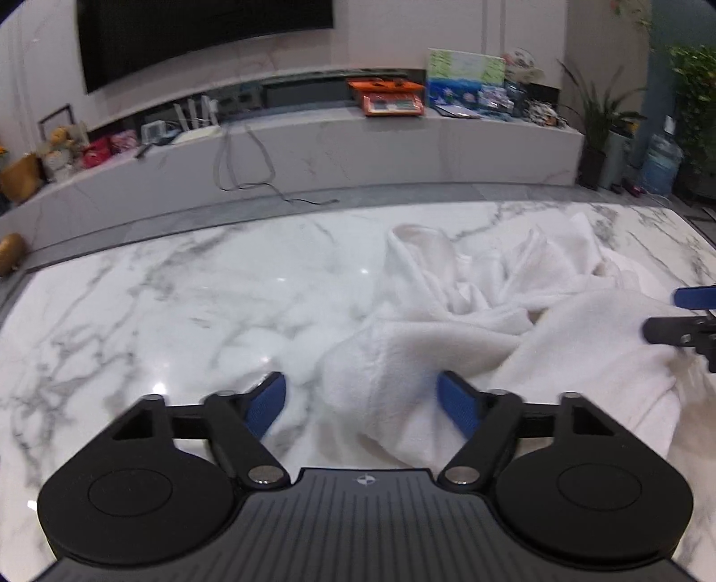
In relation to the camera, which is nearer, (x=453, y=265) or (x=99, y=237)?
(x=453, y=265)

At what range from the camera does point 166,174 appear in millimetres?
1168

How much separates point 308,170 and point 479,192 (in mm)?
716

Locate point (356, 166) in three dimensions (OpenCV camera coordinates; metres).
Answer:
(-0.035, -0.531, 1.288)

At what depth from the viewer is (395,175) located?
52.48 inches

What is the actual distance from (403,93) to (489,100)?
414 mm

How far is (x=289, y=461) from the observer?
172 mm

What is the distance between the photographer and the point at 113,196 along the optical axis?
45.84 inches

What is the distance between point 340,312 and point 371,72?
141.8 cm

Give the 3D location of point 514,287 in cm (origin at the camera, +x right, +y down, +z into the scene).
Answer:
(9.8, -0.7, 20.4)

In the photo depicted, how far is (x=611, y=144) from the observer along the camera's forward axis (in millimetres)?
1288

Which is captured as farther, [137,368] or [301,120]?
[301,120]

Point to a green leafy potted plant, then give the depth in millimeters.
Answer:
[599,134], 1264 millimeters

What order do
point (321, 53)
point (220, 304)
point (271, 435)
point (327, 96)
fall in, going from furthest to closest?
point (327, 96)
point (321, 53)
point (220, 304)
point (271, 435)

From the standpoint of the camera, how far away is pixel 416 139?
123.0cm

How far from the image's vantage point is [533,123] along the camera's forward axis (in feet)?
4.093

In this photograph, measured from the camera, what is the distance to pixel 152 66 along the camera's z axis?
0.959 meters

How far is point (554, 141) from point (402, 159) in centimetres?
75.1
